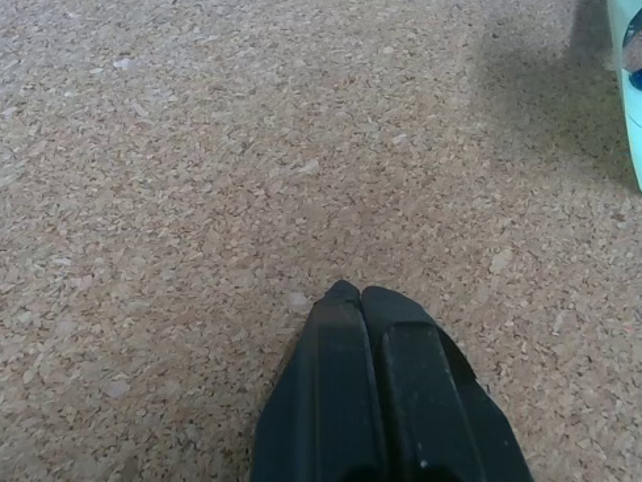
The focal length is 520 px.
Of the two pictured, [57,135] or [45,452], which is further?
[57,135]

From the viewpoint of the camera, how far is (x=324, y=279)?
0.109m

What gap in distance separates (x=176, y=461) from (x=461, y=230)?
0.253 ft

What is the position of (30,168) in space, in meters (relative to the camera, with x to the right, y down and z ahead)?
(-0.067, -0.017, 0.118)

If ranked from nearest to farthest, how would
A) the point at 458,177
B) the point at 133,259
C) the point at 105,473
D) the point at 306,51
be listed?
1. the point at 105,473
2. the point at 133,259
3. the point at 458,177
4. the point at 306,51

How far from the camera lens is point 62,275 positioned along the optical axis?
0.104 meters

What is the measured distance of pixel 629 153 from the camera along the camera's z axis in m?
0.140

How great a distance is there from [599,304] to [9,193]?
0.433 ft

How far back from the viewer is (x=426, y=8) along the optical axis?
168 mm

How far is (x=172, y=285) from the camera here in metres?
0.105

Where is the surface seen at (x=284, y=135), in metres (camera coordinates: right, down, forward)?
(-0.009, -0.026, 0.131)

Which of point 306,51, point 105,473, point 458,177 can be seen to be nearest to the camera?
point 105,473

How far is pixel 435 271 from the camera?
0.112 meters

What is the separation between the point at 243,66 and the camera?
0.144 meters

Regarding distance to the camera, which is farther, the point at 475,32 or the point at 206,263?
the point at 475,32

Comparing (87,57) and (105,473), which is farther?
(87,57)

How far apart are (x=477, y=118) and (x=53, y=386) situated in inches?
4.70

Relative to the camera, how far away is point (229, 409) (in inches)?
3.62

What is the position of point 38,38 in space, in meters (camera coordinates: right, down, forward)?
(-0.079, -0.056, 0.144)

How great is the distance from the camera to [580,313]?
0.110 m

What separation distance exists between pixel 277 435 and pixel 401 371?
18mm

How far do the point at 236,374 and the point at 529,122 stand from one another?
10.4 cm
